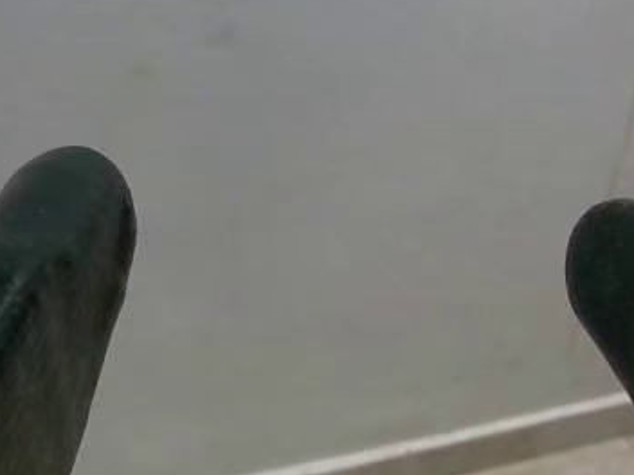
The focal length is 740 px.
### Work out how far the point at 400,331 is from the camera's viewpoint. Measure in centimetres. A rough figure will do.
90 cm

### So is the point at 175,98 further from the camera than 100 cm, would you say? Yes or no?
no

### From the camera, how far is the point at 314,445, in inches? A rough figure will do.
38 in

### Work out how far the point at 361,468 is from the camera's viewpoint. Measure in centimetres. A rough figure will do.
100 cm

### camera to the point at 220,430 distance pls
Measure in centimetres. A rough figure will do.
89 cm

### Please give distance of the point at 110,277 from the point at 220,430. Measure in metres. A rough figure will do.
0.83 m

